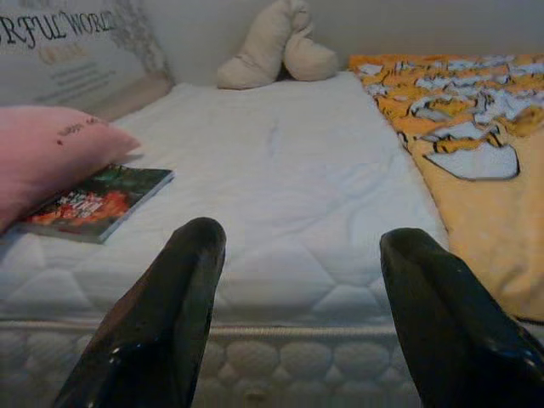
Operator: How much distance separates the camera from the cream plush toy at (280,47)? Roughly is fine.
Robot: Around 128 cm
Operator: How much distance separates the camera from the dark book at (97,202)? Roughly is fine.
Robot: Around 54 cm
Operator: How much distance separates the camera from the point at (282,384)? Roughly is fine.
Robot: Around 44 cm
Operator: How much distance separates the camera from the point at (283,142)? Roughly is fine.
Robot: Around 73 cm
Operator: How much distance separates the camera from the point at (240,296)? Roughly is fine.
Robot: Around 41 cm
Operator: How much distance separates the camera from the point at (358,95)? Roughly is fine.
Robot: Around 102 cm
